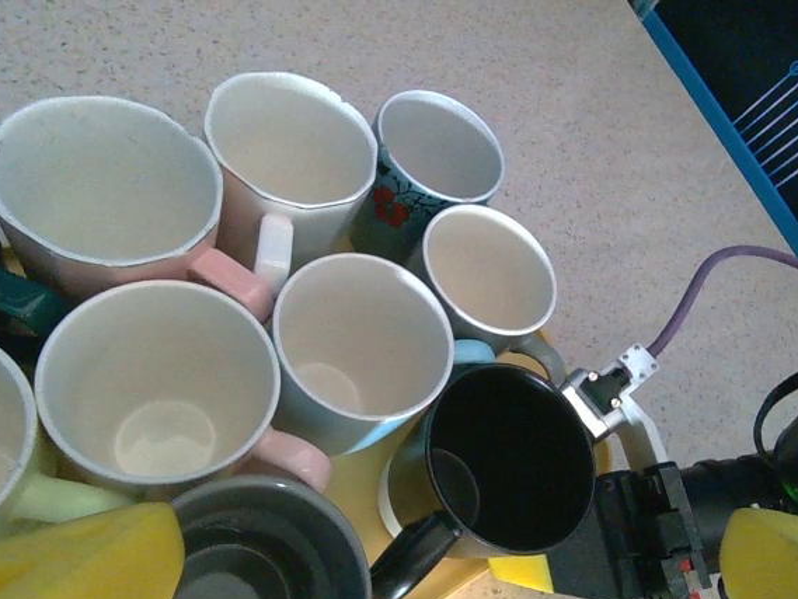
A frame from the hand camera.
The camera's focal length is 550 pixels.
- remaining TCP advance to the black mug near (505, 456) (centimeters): 18.0
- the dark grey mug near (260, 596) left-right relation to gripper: left
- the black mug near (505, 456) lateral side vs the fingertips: right
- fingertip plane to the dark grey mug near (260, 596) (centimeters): 10.7
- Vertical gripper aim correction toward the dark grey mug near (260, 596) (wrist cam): down
